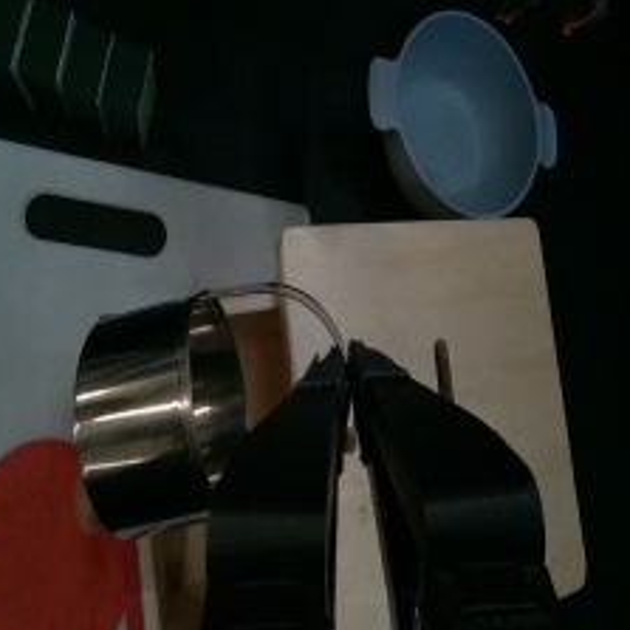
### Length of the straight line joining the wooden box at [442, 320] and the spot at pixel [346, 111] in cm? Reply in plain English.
The distance from the wooden box at [442, 320] to the spot at pixel [346, 111] is 18 centimetres.

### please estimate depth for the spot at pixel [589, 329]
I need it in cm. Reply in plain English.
The spot at pixel [589, 329] has a depth from the camera of 39 centimetres.

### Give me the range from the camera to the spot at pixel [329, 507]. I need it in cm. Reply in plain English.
Measured from the camera, the spot at pixel [329, 507] is 7 centimetres away.

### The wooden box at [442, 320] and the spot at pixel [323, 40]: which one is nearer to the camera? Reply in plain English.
In the depth comparison of the wooden box at [442, 320] and the spot at pixel [323, 40], the closer one is the wooden box at [442, 320].

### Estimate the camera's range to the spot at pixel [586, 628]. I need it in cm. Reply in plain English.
The z-distance from the camera to the spot at pixel [586, 628] is 35 centimetres.

